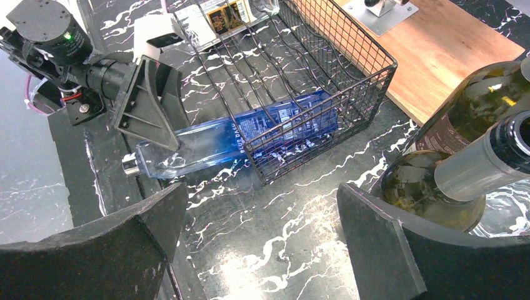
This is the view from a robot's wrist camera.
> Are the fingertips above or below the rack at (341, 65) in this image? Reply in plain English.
In the image, the fingertips are below the rack at (341, 65).
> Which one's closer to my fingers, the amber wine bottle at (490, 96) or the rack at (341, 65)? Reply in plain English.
Checking the amber wine bottle at (490, 96) against the rack, the one nearer my gripper is the amber wine bottle.
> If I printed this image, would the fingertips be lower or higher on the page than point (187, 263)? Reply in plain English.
In the image, the fingertips appear higher than point (187, 263).
